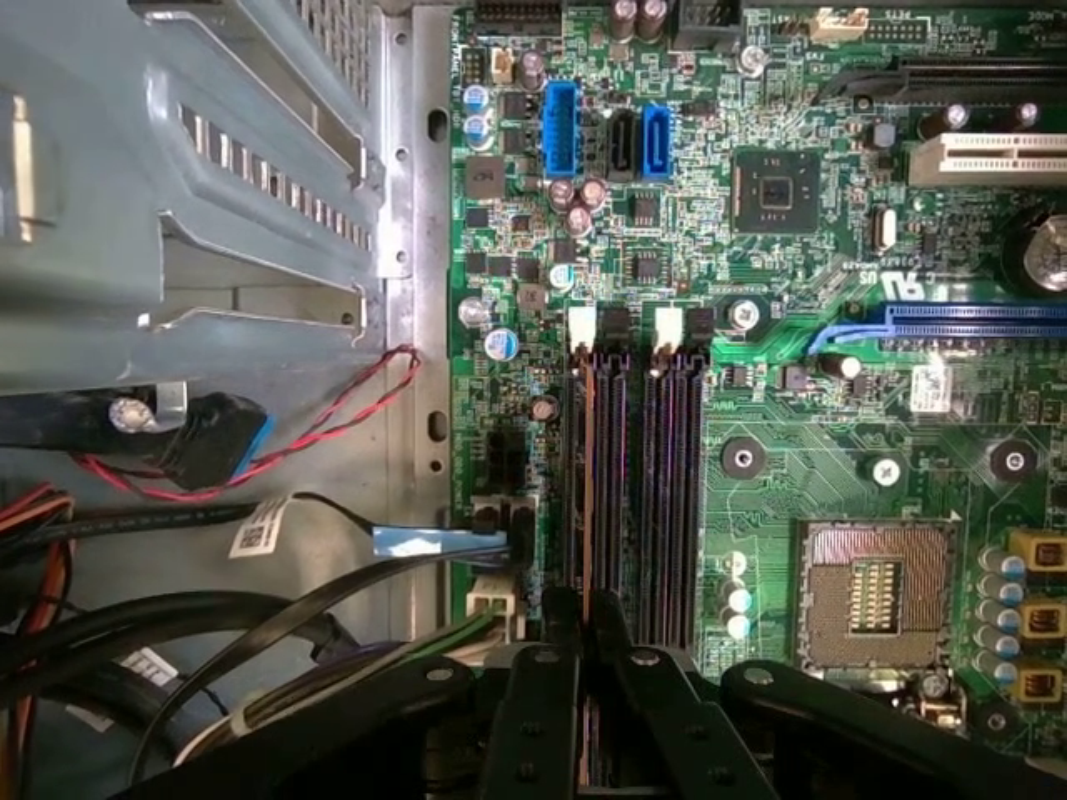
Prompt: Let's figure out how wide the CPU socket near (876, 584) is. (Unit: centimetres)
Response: Around 4.1cm across.

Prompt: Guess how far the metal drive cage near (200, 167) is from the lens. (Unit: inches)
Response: About 3.4in.

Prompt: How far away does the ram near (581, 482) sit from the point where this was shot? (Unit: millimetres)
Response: Maybe 173mm.

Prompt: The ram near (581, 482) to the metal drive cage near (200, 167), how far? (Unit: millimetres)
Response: ~115mm

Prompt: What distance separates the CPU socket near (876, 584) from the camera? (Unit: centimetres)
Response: That's 18.3cm.

